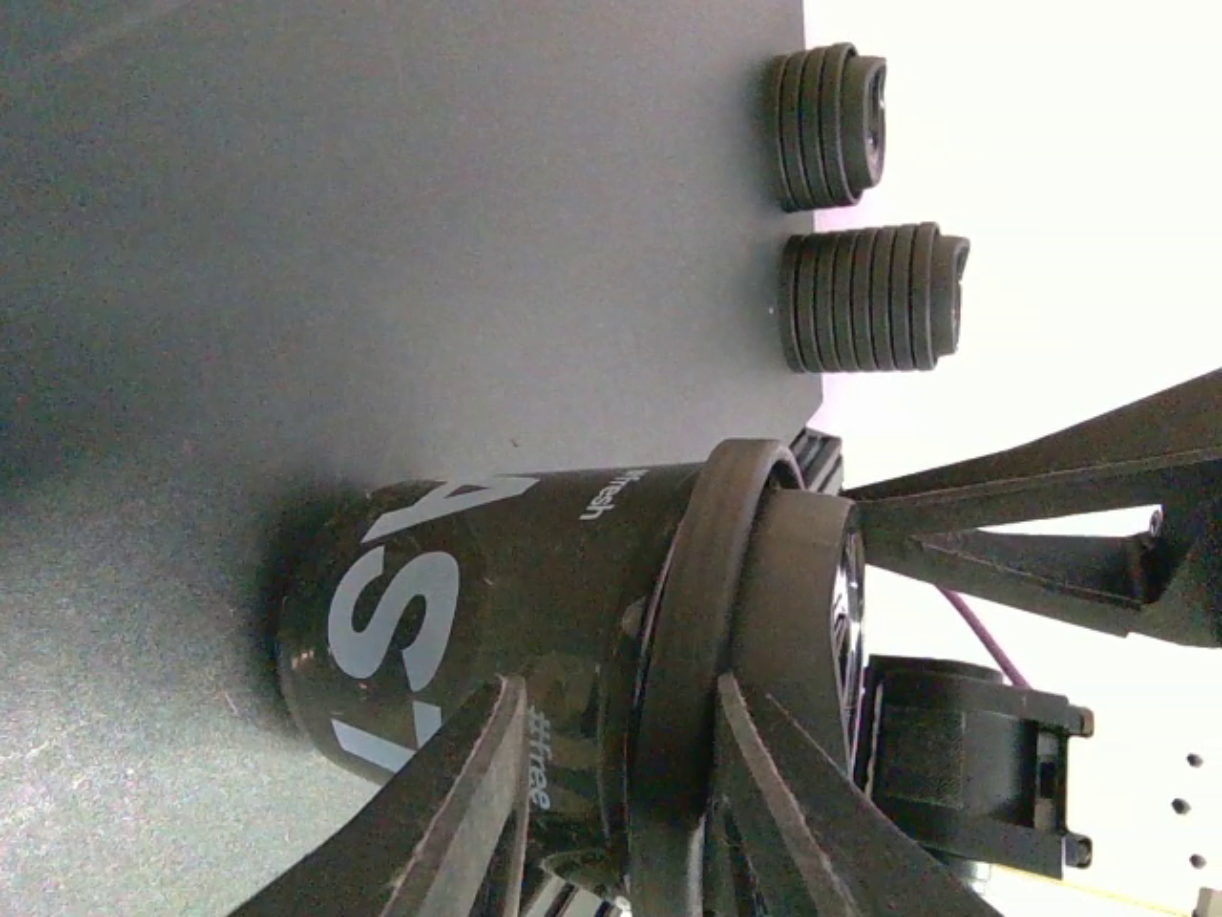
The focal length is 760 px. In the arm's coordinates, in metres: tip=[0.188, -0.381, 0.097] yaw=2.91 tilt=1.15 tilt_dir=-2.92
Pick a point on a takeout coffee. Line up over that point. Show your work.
Takeout coffee: at (480, 574)
Spot straight below the gripper: (617, 724)
Gap right in the image ≈ 0.013 m (as if seen from straight overhead; perspective puts the point's pixel left of the landing spot)
Gap up in the image ≈ 0.014 m
Image right, in the arm's axes = (cos(yaw), sin(yaw)) = (cos(2.91), sin(2.91)) = (-0.973, 0.230)
Image up, in the arm's axes = (-sin(yaw), cos(yaw)) = (-0.230, -0.973)
Move = gap right * image right + gap up * image up = 0.013 * (-0.973, 0.230) + 0.014 * (-0.230, -0.973) = (-0.016, -0.011) m
Goal = tip + move = (0.188, -0.381) + (-0.016, -0.011) = (0.172, -0.392) m
Length of the move = sqrt((-0.016)^2 + (-0.011)^2) = 0.019 m
Lined up to begin with (within 0.02 m)? 0.019 < 0.02, so yes
